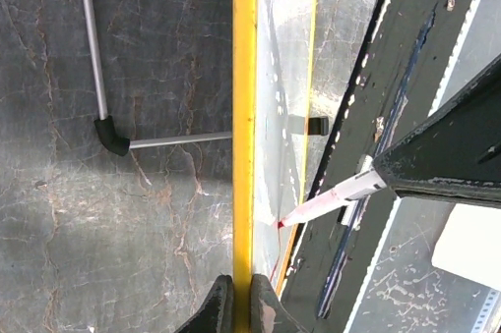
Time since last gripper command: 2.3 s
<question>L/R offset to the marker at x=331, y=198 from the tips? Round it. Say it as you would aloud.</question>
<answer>four centimetres to the right</answer>
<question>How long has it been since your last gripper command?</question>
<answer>It has been 2.3 s since my last gripper command.</answer>
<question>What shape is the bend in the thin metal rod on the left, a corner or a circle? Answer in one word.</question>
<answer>Corner</answer>
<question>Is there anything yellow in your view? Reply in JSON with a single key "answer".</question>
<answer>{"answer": "yes"}</answer>
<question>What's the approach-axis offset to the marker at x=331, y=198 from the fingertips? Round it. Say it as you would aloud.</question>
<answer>five centimetres</answer>
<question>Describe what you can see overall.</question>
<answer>You are looking at a scuffed, cracked grey surface with a yellow-edged panel running down the middle of the view. A thin metal rod with a black elbow joint is on the left, and a white marker-like object with a red tip is on the right beside a dark, chipped bar. Dark gripper parts show at the bottom and on the right.</answer>
